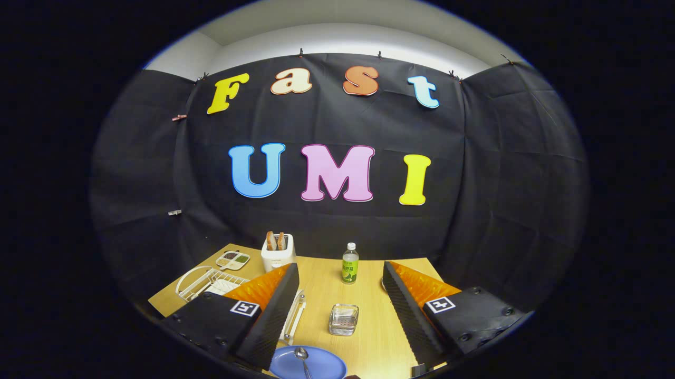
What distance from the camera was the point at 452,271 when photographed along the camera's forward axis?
84.4 centimetres

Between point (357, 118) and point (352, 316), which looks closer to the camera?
point (352, 316)

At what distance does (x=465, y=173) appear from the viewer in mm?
814

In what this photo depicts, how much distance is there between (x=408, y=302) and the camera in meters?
0.075

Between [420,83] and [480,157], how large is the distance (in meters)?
0.595

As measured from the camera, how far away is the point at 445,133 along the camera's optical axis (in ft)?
2.576

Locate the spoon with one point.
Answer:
[302, 356]

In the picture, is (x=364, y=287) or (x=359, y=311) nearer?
(x=359, y=311)

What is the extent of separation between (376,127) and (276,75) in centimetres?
68.6

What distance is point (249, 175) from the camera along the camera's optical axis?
81.2cm

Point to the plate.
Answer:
(324, 363)

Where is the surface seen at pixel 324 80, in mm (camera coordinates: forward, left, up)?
(721, 96, 709)

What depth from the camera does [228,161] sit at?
0.789 m

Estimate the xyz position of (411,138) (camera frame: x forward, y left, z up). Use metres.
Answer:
(0.798, -0.357, 0.343)

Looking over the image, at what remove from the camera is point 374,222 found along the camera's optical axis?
0.882m

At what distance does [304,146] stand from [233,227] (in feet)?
2.266

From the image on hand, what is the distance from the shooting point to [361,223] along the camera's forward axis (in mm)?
880

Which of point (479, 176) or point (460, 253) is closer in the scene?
point (479, 176)

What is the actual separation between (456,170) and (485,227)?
1.359 feet
